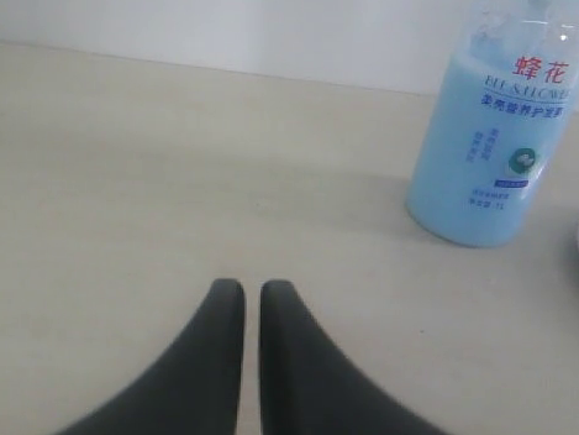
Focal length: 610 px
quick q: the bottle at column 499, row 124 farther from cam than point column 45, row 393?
yes
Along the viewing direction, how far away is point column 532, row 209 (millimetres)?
The depth is 527 millimetres.
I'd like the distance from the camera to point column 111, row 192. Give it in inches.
17.9 inches or so.
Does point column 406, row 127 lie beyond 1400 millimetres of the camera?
no
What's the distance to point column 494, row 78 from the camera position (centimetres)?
Approximately 39.4 centimetres.
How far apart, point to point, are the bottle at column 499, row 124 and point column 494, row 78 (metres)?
Around 0.031 metres.
